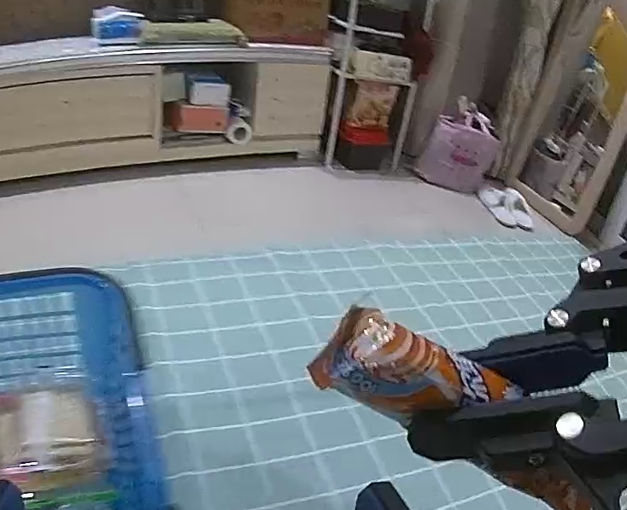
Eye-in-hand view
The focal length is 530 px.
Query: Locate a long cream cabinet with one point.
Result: <42, 122>
